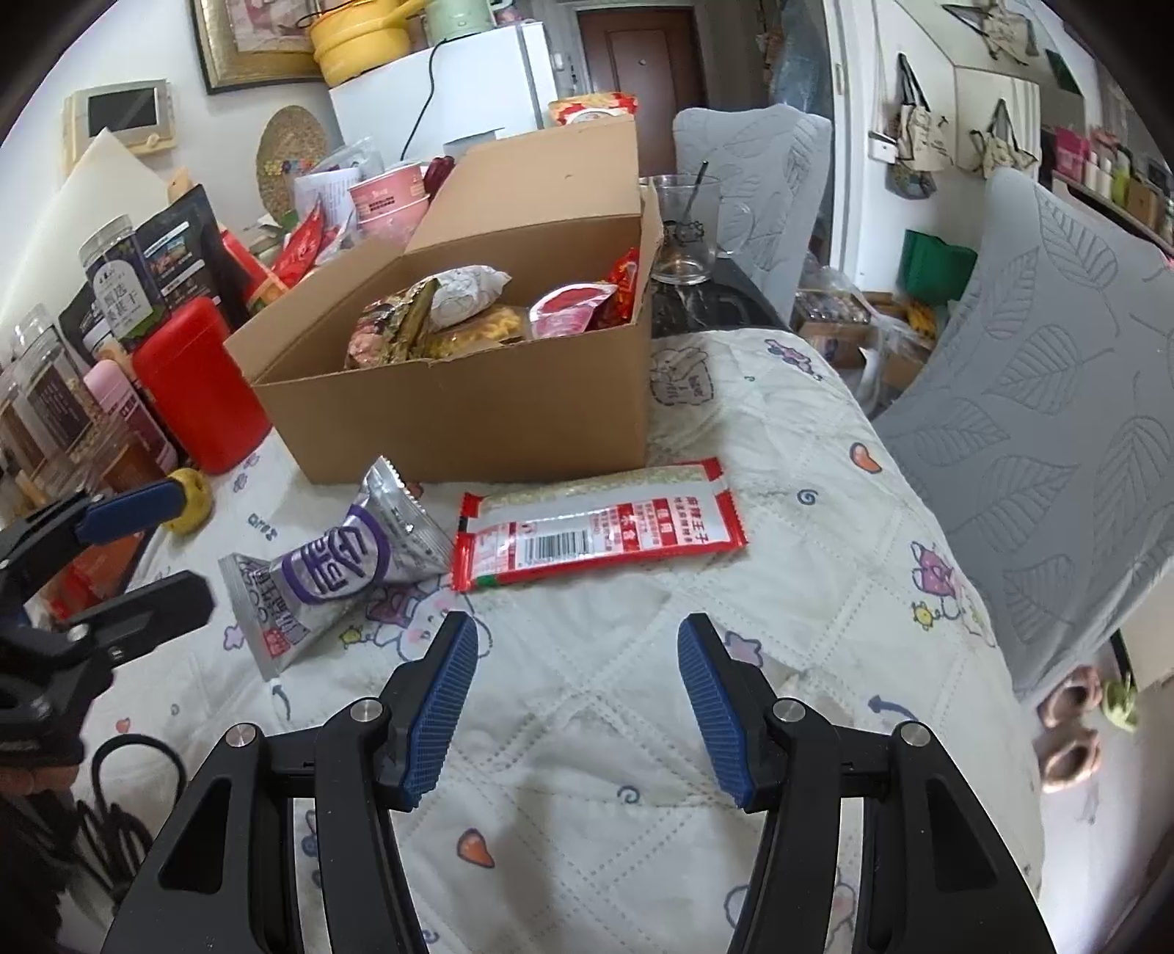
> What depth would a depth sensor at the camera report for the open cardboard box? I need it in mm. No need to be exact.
Maybe 212 mm.
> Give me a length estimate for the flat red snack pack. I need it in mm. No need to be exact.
Maybe 136 mm.
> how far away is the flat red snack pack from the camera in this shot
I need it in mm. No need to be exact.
The camera is 204 mm from the flat red snack pack.
